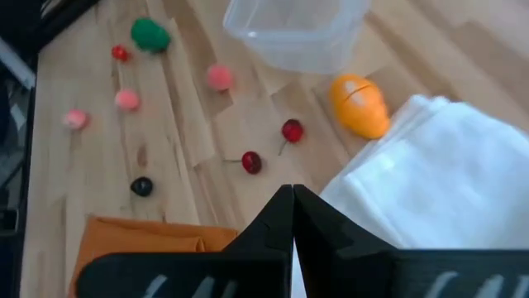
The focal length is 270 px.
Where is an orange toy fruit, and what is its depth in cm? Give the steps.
Location: (355, 94)
Opposite edges: (347, 74), (372, 139)
Apparent size = √((372 - 347)² + (139 - 74)²) = 70 px
Physical size ≈ 6.4 cm
Depth = focal length · physical size / apparent size = 270 · 6.4 / 70 = 24.7 cm
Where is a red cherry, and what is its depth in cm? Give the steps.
Location: (252, 165)
Opposite edges: (244, 154), (259, 170)
Apparent size = √((259 - 244)² + (170 - 154)²) = 22 px
Physical size ≈ 2.3 cm
Depth = focal length · physical size / apparent size = 270 · 2.3 / 22 = 28.2 cm
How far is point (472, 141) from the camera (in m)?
0.21
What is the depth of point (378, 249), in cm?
5.7
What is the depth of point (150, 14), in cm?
48.0
